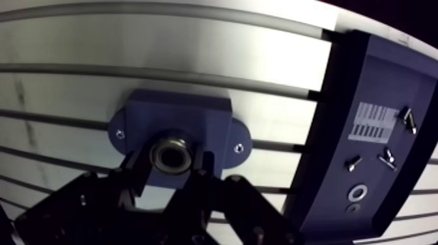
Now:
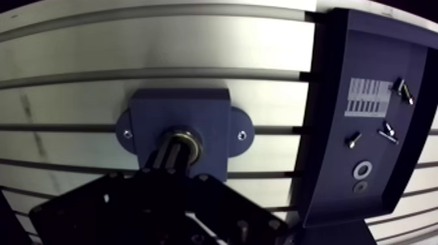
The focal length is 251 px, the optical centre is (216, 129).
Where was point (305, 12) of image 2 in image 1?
[322, 30]
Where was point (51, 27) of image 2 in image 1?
[55, 12]
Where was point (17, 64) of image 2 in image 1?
[15, 48]
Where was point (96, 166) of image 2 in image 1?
[86, 163]
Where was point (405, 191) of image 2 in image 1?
[397, 216]
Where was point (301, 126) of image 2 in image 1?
[303, 144]
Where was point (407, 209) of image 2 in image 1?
[395, 233]
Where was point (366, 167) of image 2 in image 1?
[361, 190]
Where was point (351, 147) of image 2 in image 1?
[350, 170]
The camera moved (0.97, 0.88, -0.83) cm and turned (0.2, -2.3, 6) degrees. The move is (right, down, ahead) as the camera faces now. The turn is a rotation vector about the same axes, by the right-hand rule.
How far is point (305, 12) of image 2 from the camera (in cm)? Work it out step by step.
Match in image 1: (322, 30)
Lens distortion: too large to triangulate
Depth by eye ≈ 17.9 cm
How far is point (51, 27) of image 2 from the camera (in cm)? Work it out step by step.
Match in image 1: (55, 12)
Lens distortion: too large to triangulate
Depth by eye ≈ 17.4 cm
